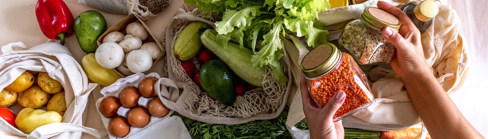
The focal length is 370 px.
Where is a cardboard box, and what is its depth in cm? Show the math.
Pixel: (122, 30)
Endpoints: (110, 26), (165, 50)
Apparent size = √((165 - 110)² + (50 - 26)²) = 60 px
Actual size ≈ 13.4 cm
Distance = focal length × actual size / apparent size = 370 × 13.4 / 60 = 82.6 cm
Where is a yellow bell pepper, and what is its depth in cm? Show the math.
Pixel: (35, 119)
Endpoints: (15, 122), (62, 116)
Apparent size = √((62 - 15)² + (122 - 116)²) = 47 px
Actual size ≈ 9.9 cm
Distance = focal length × actual size / apparent size = 370 × 9.9 / 47 = 77.9 cm
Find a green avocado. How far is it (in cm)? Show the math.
Pixel: (218, 81)
Endpoints: (207, 61), (230, 105)
Apparent size = √((230 - 207)² + (105 - 61)²) = 50 px
Actual size ≈ 10.2 cm
Distance = focal length × actual size / apparent size = 370 × 10.2 / 50 = 75.5 cm
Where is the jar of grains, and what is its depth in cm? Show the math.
Pixel: (336, 79)
Endpoints: (309, 53), (363, 107)
Apparent size = √((363 - 309)² + (107 - 53)²) = 76 px
Actual size ≈ 11.9 cm
Distance = focal length × actual size / apparent size = 370 × 11.9 / 76 = 57.9 cm
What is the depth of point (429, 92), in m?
0.631
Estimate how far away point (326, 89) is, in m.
0.568
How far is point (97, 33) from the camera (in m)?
0.810
